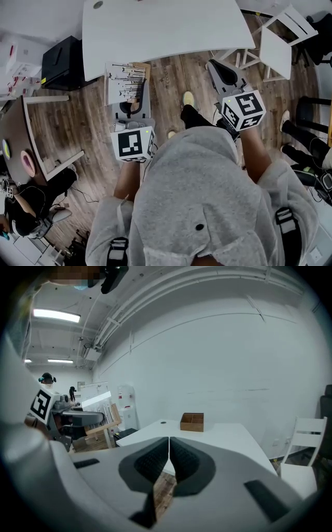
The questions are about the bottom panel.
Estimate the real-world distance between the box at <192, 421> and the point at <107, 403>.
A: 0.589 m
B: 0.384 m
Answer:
A
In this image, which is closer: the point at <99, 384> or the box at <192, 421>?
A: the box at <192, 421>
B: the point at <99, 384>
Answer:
B
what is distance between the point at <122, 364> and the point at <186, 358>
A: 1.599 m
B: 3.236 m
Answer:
A
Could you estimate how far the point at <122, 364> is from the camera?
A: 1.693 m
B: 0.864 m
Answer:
A
